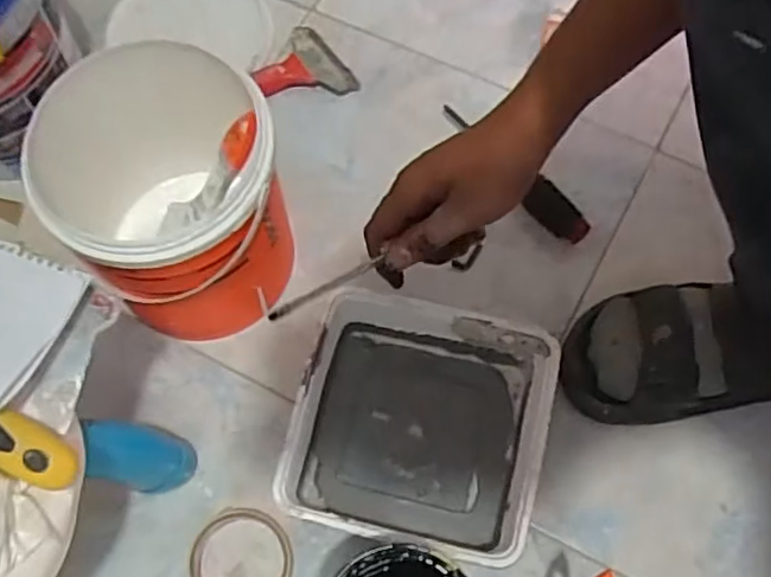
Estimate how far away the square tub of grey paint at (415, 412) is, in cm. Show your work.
Opposite edges: (297, 393), (544, 455)
Physical span ≈ 21.2 cm
Span in pixels = √((544 - 297)² + (455 - 393)²) = 255 px
Focal length ≈ 700 px
Depth = focal length × physical span / span in pixels = 700 × 21.2 / 255 = 58.2 cm
